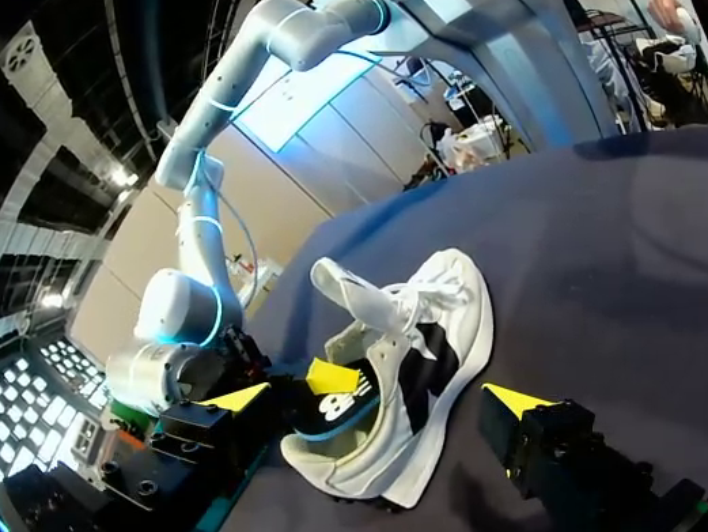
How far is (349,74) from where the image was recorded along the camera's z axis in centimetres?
173.2

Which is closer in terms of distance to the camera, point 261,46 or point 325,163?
point 261,46

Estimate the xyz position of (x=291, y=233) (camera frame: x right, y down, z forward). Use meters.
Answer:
(-0.501, -0.262, 2.255)

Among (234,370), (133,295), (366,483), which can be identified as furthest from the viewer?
(133,295)

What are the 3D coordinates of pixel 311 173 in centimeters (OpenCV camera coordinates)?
(-35.6, -76.6, 228.7)

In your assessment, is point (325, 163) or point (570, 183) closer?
point (570, 183)

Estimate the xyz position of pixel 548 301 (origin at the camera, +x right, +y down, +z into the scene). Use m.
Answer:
(0.190, 0.033, 0.234)

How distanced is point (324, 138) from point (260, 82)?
30.37 inches

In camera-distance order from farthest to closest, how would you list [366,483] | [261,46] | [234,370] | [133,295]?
[133,295] > [261,46] > [234,370] > [366,483]

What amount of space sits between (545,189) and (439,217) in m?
0.205

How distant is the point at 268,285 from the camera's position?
6.134 feet

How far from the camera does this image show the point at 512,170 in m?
0.425

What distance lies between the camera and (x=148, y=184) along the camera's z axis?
71.56 inches

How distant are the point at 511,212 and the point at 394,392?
1.011 feet

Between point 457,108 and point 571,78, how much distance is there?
2140 mm

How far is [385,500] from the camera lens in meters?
0.190

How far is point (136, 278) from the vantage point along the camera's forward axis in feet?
6.218

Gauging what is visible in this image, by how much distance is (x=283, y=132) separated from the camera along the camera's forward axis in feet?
6.173

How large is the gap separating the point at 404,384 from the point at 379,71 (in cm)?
317.3

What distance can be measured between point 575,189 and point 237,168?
7.192 feet

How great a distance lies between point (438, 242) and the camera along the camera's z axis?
1.477ft

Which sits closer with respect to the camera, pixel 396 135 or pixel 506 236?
pixel 506 236

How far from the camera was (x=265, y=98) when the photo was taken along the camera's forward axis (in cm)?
177.9
